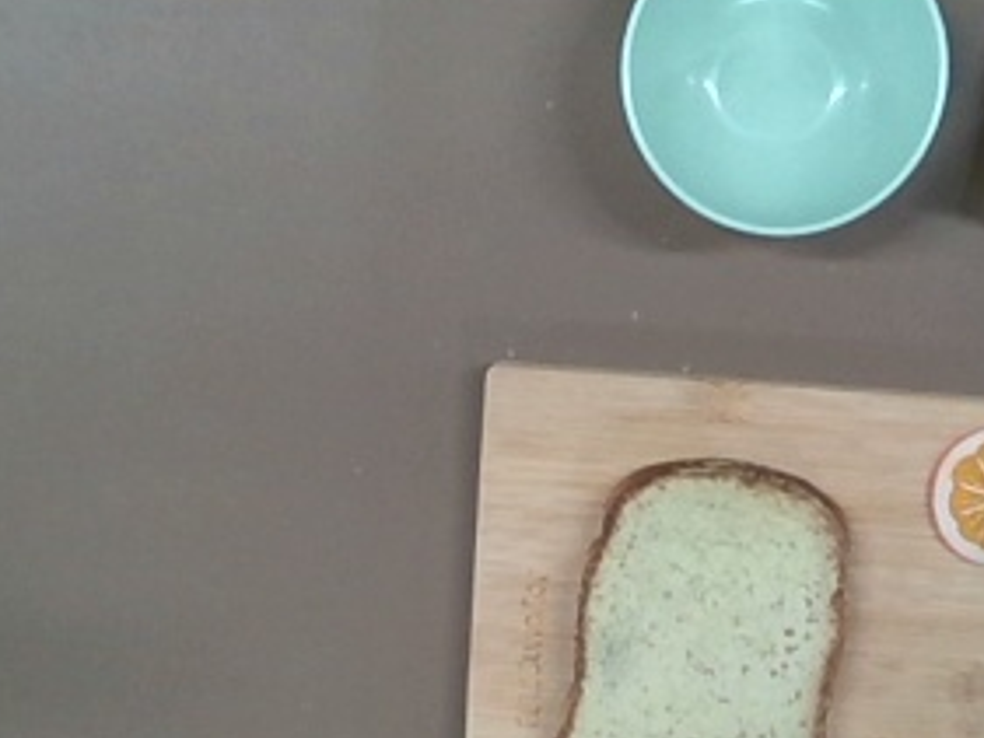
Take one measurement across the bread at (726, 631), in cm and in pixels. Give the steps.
True size ~ 10.8 cm
Opposite edges: (581, 609), (837, 648)
Apparent size = sqrt((837 - 581)**2 + (648 - 609)**2) = 259 px
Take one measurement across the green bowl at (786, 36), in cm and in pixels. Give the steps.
True size ~ 12.0 cm
Opposite edges: (621, 69), (947, 69)
Apparent size = 947 - 621 = 326 px
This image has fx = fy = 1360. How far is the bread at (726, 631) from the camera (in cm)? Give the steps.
Depth = focal length * true size / apparent size = 1360 * 10.8 / 259 = 56.7 cm
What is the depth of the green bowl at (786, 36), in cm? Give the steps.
Depth = focal length * true size / apparent size = 1360 * 12.0 / 326 = 50.1 cm
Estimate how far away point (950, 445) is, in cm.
55.2
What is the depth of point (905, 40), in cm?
50.5
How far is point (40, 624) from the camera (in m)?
0.60
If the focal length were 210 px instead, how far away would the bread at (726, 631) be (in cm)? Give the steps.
Depth = focal length * true size / apparent size = 210 * 10.8 / 259 = 8.8 cm
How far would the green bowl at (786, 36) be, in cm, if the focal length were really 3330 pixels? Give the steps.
Depth = focal length * true size / apparent size = 3330 * 12.0 / 326 = 122.6 cm
